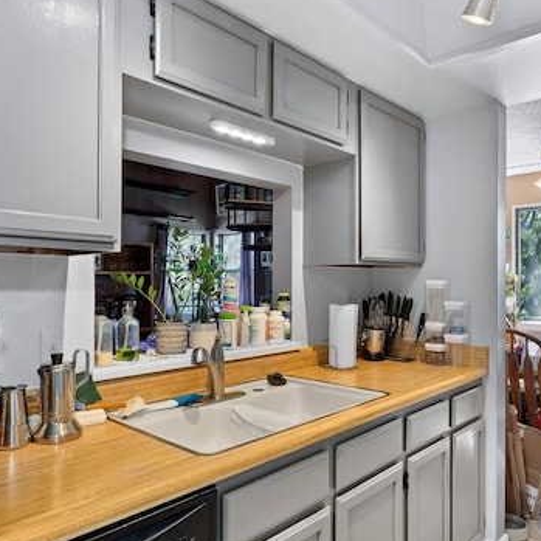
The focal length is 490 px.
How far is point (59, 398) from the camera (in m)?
1.259
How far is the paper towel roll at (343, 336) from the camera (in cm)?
225.8
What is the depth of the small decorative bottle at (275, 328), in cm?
223.0
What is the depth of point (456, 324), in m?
2.400
